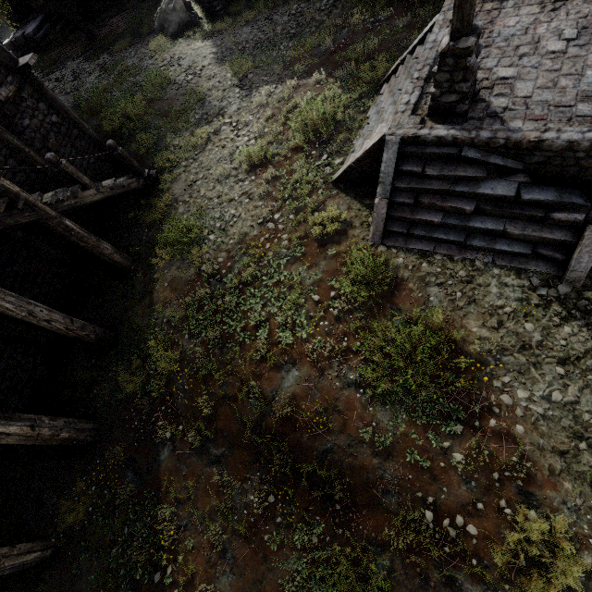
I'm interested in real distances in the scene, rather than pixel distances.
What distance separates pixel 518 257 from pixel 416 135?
3.12 meters

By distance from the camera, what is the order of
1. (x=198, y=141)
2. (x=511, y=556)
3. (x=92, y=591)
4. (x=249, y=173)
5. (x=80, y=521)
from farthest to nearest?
(x=198, y=141) → (x=249, y=173) → (x=80, y=521) → (x=92, y=591) → (x=511, y=556)

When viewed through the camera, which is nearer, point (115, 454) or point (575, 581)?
point (575, 581)

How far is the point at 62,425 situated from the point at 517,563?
29.0ft

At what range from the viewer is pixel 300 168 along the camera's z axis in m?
8.75

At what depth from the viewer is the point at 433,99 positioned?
572 cm

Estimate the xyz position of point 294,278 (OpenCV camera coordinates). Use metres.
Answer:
(-0.03, -0.42, 7.31)

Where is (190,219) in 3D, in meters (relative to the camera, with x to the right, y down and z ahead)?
(-3.32, -2.39, 9.27)

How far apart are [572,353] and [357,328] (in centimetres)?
359

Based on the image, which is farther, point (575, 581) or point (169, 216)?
point (169, 216)

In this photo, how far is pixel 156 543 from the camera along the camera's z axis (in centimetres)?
605

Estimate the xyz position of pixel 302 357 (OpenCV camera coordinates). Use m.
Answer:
(0.15, 1.33, 6.41)

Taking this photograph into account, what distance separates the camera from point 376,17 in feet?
35.0

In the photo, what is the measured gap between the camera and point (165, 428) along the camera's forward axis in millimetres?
6996

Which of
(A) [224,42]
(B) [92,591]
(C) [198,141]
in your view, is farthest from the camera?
(A) [224,42]

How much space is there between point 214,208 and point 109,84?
11.4 metres

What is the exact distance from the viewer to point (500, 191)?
552 cm

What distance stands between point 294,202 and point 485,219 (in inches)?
179

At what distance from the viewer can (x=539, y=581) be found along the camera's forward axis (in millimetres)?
3986

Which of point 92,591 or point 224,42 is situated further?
point 224,42

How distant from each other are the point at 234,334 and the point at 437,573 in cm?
568

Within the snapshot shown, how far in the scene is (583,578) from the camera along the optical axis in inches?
157

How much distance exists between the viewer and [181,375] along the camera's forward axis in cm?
728
